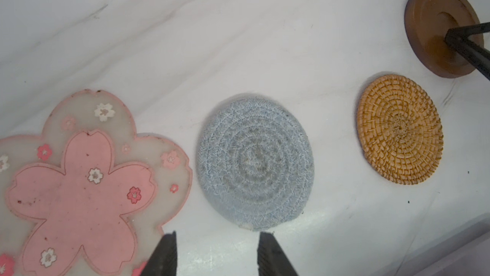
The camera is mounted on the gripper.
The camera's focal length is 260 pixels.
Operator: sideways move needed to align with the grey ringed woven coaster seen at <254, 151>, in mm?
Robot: Right by 30 mm
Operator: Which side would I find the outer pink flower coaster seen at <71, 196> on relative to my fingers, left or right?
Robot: Left
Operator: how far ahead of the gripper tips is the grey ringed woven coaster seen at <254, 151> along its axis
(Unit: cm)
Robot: 11.9 cm
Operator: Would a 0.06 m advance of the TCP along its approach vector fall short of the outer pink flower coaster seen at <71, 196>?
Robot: Yep
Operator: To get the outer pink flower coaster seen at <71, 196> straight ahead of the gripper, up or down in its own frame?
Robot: Down
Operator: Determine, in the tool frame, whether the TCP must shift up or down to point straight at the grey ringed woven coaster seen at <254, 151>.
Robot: Down
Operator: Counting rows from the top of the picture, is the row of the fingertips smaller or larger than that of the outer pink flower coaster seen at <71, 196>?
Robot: Larger
